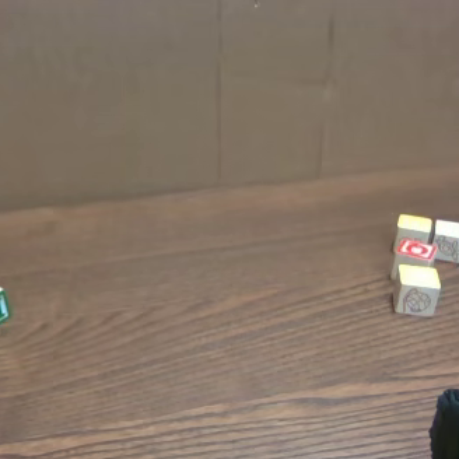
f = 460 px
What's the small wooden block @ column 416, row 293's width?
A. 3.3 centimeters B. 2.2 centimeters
A
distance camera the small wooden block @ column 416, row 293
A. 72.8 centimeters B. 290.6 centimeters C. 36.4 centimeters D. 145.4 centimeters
C
